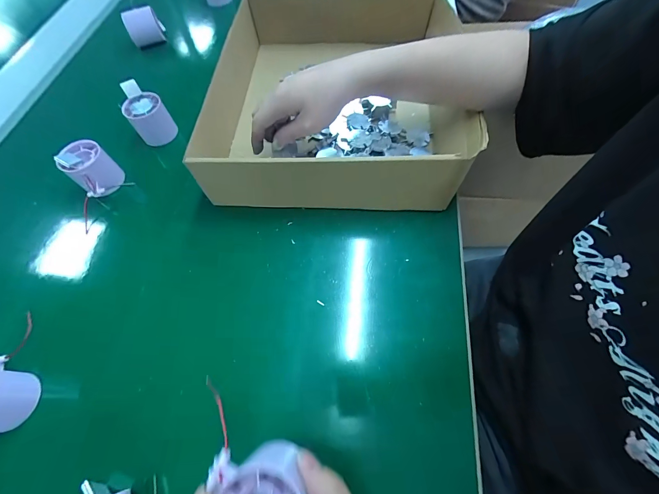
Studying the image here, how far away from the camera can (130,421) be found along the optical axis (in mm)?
301

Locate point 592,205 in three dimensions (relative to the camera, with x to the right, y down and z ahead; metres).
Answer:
(0.226, -0.036, 0.261)

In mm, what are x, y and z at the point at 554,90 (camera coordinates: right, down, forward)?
(228, -159, 308)

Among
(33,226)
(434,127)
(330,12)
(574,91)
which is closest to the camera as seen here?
(574,91)

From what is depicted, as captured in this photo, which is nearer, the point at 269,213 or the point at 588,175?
the point at 588,175

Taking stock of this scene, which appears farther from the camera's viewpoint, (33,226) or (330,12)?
(33,226)

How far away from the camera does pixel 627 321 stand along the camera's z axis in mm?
233

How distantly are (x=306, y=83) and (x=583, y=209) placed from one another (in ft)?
0.949

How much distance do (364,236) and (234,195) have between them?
0.163 metres

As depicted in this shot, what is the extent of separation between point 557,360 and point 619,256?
0.351 ft

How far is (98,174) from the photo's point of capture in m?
0.403

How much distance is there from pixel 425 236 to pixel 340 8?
1.491 ft

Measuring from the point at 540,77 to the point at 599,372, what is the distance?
289mm

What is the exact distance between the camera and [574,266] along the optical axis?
0.270m

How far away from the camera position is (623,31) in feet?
0.874

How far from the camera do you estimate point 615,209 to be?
0.242 m

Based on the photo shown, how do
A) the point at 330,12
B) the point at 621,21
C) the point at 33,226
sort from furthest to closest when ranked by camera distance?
the point at 33,226 > the point at 330,12 > the point at 621,21

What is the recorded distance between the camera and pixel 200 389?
0.997 feet

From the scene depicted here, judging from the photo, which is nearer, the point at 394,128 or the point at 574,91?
the point at 574,91

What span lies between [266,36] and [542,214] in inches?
25.25

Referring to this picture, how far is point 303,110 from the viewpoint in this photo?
0.333 metres

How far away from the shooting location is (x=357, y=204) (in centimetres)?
37.4

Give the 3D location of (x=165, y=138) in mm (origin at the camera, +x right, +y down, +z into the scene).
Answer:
(-250, -165, 462)
